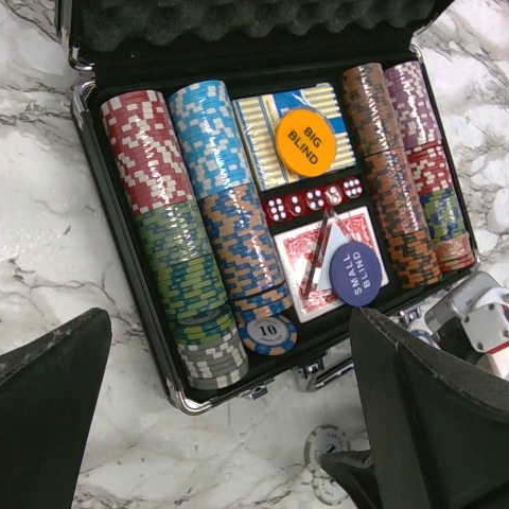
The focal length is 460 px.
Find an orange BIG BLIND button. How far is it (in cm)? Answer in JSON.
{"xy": [304, 135], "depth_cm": 32.4}
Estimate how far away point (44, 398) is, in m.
0.099
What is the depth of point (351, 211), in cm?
35.5
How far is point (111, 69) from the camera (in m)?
0.261
